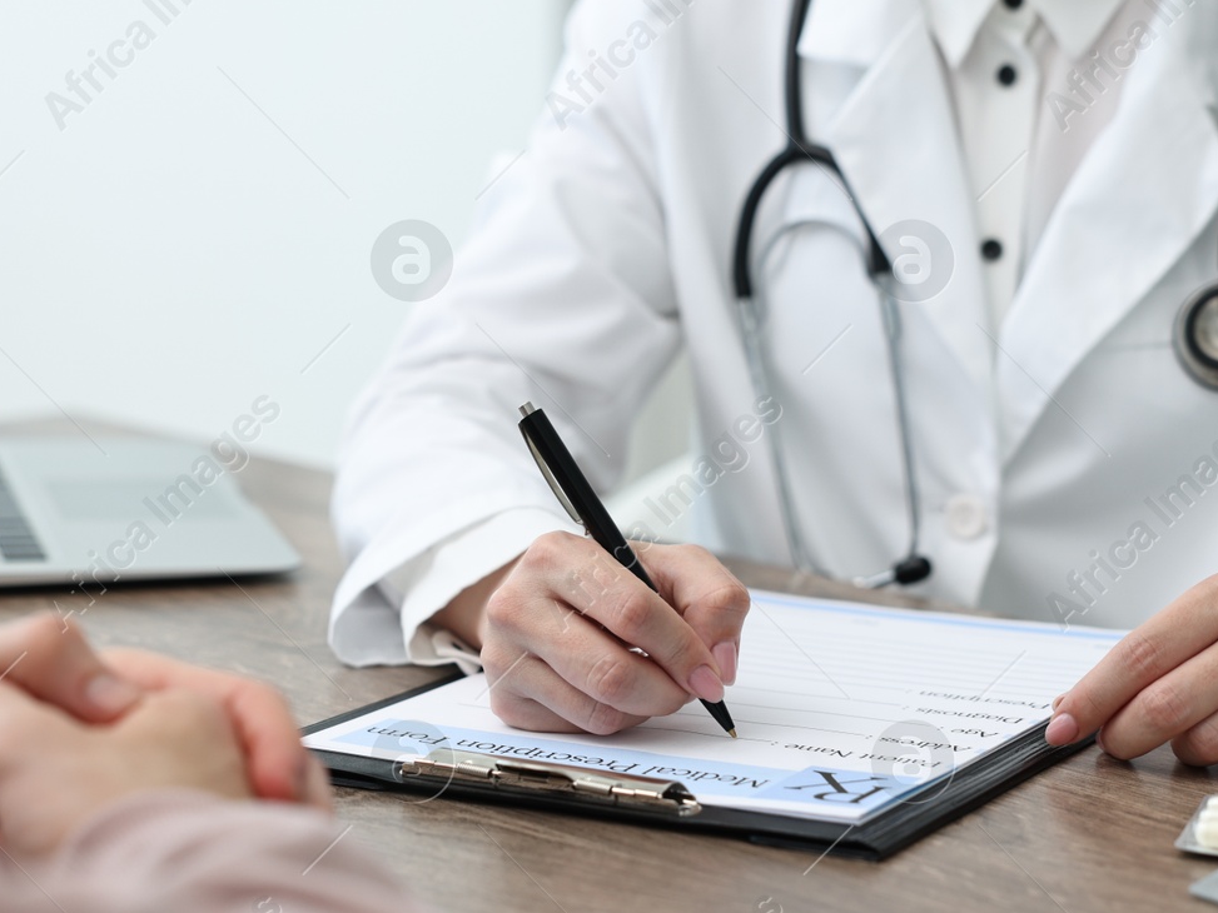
> Quick check: width of the black pen @ x=590, y=514 in cm? Reply in plain English.
In reality, the black pen @ x=590, y=514 is 1.1 centimetres wide.
> how long is the black pen @ x=590, y=514
Report lengths in cm. Reply in plain English.
Along its longest axis, the black pen @ x=590, y=514 measures 14.4 centimetres.
> Where along the depth axis is the black pen @ x=590, y=514, counting from the camera in cm? Reply in plain English.
Measured from the camera, the black pen @ x=590, y=514 is 88.3 centimetres away.
> What is the depth value of the metal clipboard clip in cm? Reply in plain English.
The distance between the lens and the metal clipboard clip is 79.9 centimetres.
